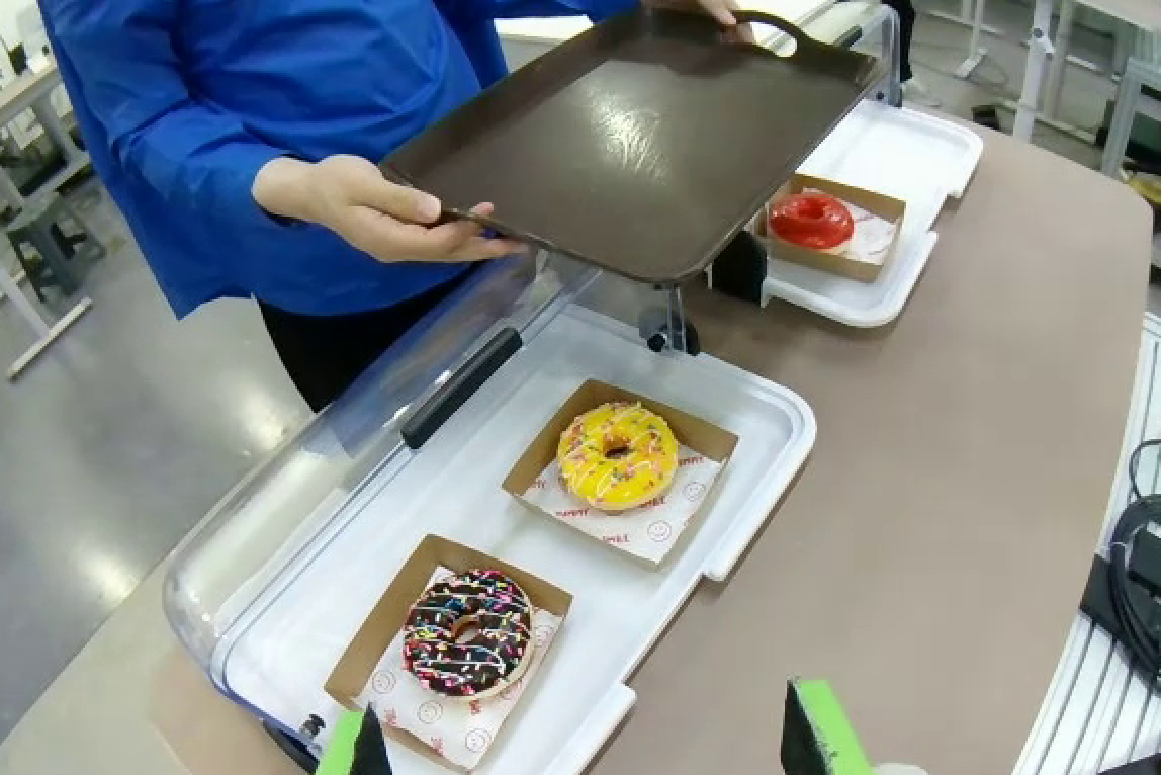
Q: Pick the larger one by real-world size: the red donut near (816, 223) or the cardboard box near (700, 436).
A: cardboard box
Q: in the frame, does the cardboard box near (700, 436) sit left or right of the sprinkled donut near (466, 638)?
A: right
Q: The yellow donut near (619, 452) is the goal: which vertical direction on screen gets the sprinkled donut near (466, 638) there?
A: up
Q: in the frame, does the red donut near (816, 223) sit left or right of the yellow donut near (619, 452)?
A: right
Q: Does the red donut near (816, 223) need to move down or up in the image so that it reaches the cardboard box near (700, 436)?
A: down
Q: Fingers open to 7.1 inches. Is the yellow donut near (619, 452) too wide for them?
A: no
